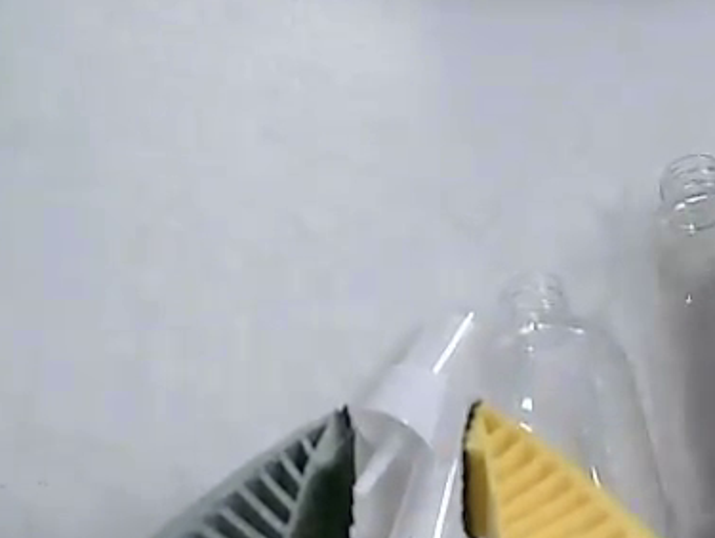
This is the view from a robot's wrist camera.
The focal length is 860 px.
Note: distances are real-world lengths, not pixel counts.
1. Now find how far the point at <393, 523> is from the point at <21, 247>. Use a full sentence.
Going straight from the point at <21, 247> to the point at <393, 523> covers 173 mm.
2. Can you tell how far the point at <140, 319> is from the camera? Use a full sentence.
The distance between the lens and the point at <140, 319> is 278 mm.
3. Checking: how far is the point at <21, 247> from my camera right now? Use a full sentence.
The photo places the point at <21, 247> at a depth of 310 mm.
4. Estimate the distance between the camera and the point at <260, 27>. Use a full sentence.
The camera is separated from the point at <260, 27> by 376 mm.
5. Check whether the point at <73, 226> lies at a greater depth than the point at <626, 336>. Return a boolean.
true
